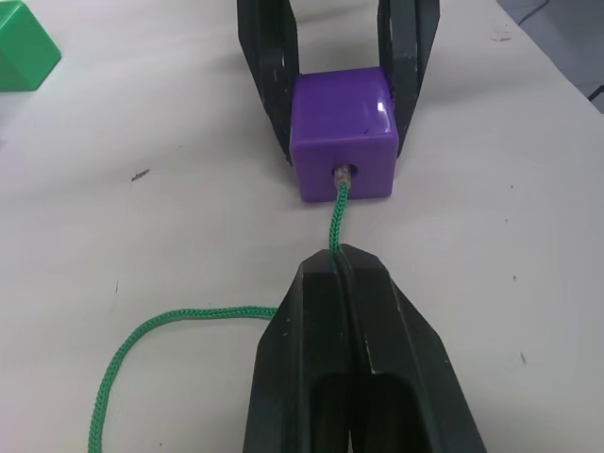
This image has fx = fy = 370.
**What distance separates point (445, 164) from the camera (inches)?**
Somewhere near 4.8 inches.

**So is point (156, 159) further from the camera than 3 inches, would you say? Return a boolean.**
True

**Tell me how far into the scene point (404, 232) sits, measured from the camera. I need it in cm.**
Close to 11.1 centimetres.

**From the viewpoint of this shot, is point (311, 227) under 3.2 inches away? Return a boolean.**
False

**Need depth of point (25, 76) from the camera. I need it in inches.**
Somewhere near 7.0 inches.

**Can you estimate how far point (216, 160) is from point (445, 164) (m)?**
Around 0.080 metres, point to point.

